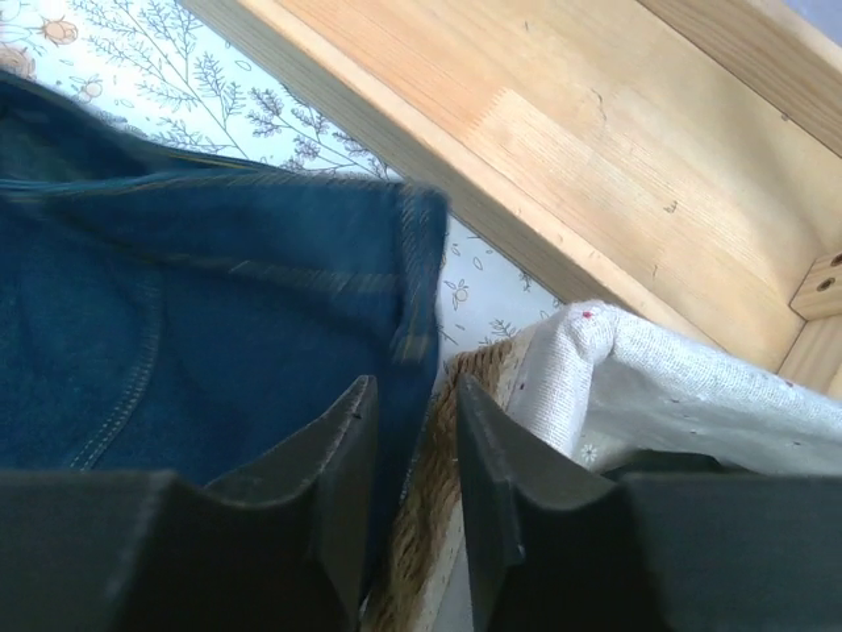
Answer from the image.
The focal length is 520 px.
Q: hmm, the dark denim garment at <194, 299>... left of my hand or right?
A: Left
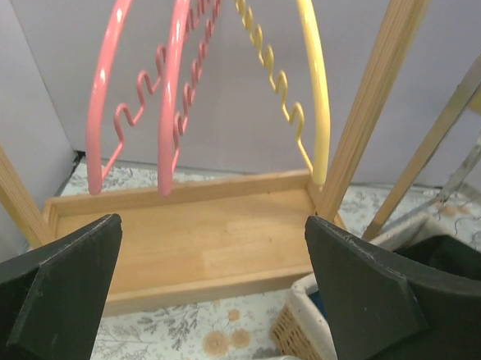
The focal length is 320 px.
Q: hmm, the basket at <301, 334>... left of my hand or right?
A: Right
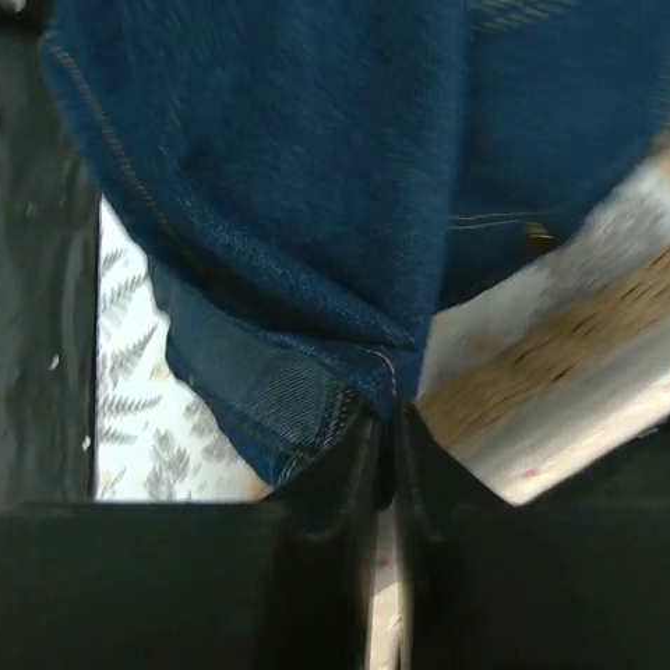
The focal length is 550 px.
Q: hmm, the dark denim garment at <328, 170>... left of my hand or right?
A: Left
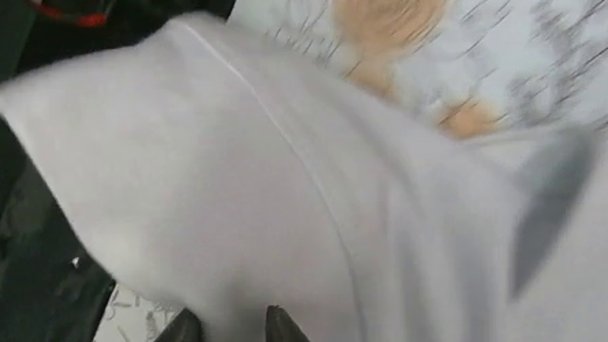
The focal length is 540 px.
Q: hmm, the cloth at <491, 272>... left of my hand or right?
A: Right
